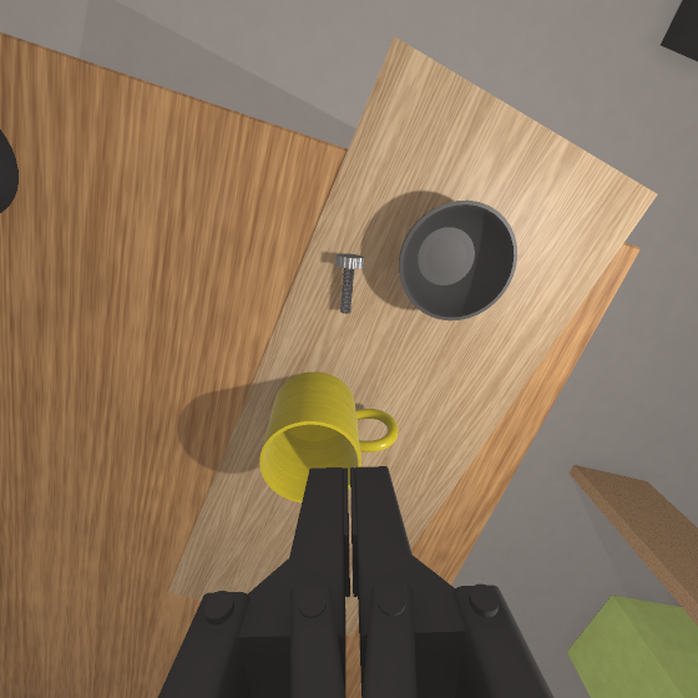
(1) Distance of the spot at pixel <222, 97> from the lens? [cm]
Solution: Its depth is about 107.9 cm.
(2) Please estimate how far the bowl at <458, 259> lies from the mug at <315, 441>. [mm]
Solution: It comes to 232 mm.
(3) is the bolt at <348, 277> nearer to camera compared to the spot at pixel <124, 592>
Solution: yep
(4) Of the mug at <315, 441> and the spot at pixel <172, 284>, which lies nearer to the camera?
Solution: The spot at pixel <172, 284> is nearer.
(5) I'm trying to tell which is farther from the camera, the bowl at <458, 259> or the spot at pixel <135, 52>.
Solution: The spot at pixel <135, 52>, by depth.
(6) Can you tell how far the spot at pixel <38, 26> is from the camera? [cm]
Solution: Approximately 100.1 cm.
